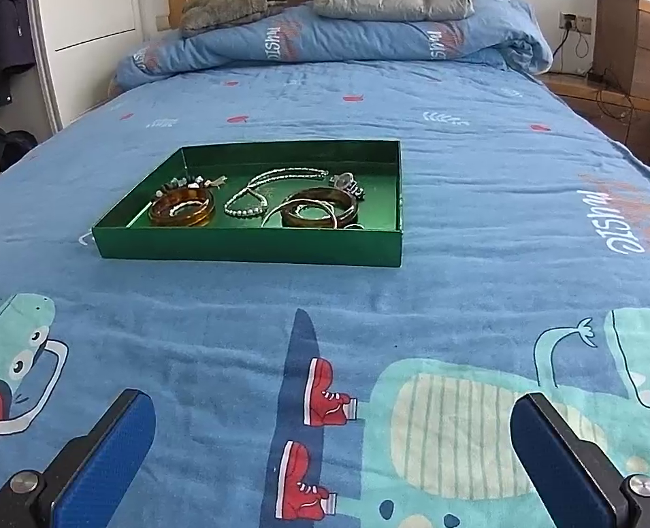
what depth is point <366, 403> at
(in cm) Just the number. 24.2
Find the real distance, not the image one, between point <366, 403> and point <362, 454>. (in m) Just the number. 0.035
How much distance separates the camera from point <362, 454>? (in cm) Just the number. 21.6
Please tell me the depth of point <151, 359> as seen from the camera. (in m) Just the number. 0.282
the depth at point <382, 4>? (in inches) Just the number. 46.0
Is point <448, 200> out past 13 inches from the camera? Yes
